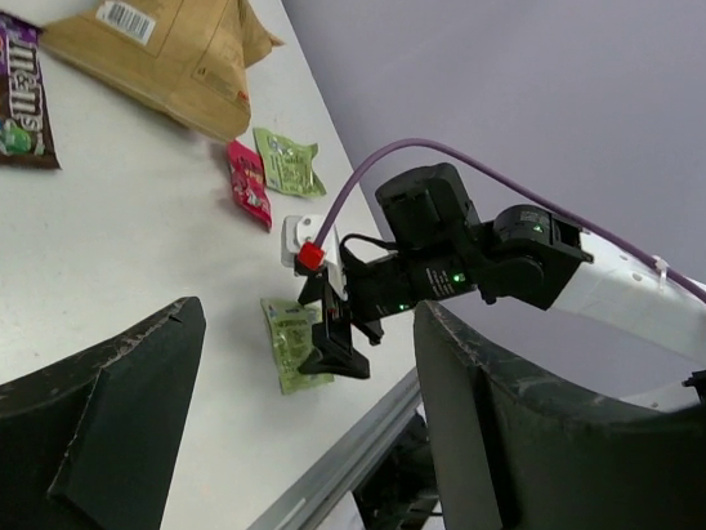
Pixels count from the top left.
Along the camera's viewing axis, how much farther is point (536, 178) than the red packet located at (248, 183) (mm)? Reply in plain English.
Answer: Something like 219 millimetres.
Of point (141, 333) and point (213, 372), which has the smaller depth? Reply in plain English.
Answer: Point (141, 333) is closer.
What's the distance from my viewpoint to point (210, 517) (mm)? Reply in plain English.
Answer: 407 millimetres.
From where this photo was taken, how far away is point (621, 209) (mm)? Reply in plain English.
Answer: Roughly 735 millimetres.
What margin of depth does point (119, 16) have over point (117, 519) (mm)? Reply in plain English.
Answer: 327 millimetres behind.
I want to know how far the red packet located at (248, 183) is from point (141, 333). In mm, please. Reply in plain English.
Answer: roughly 467 millimetres
Now find how far point (119, 16) is from point (536, 178). In mm, please. Reply in plain English.
Answer: The distance is about 605 millimetres.
How distant is point (117, 519) from point (210, 517) (mm)? Reply in plain English.
Answer: It comes to 361 millimetres.
